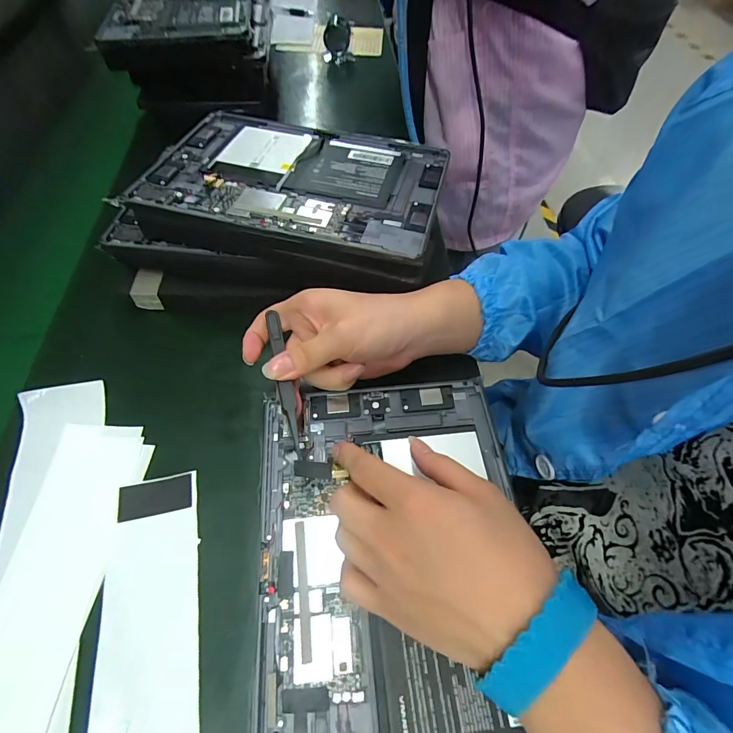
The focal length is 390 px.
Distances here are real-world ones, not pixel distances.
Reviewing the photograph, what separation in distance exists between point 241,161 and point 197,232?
0.09 m

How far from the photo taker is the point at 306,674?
0.686ft

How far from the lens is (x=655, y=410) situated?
20.8 centimetres

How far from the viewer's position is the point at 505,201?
0.55m

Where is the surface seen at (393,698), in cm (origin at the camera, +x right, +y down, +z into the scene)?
(1.4, 17.6, 20.5)

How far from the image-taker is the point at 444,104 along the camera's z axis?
484 millimetres

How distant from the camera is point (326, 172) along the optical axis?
35.9cm

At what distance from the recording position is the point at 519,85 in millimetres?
445

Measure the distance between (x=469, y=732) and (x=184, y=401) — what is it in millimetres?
287

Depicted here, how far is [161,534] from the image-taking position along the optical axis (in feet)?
0.88

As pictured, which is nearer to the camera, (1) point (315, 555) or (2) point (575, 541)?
(1) point (315, 555)

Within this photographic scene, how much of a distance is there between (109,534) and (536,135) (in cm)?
62.1

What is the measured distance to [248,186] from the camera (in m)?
0.35

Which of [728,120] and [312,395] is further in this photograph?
[312,395]

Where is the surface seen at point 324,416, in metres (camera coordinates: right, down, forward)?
(-0.032, 0.038, 0.291)

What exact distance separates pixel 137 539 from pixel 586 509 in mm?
310

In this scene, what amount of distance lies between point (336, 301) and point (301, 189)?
0.443 ft

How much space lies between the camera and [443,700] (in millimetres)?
205

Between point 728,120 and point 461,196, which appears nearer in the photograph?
point 728,120

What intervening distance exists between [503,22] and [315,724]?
615mm

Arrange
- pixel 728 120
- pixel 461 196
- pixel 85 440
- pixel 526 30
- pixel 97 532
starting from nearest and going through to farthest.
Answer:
pixel 728 120
pixel 97 532
pixel 85 440
pixel 526 30
pixel 461 196

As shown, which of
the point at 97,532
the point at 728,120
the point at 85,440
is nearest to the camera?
the point at 728,120

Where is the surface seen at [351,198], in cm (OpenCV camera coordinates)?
(-1.3, -14.7, 33.7)
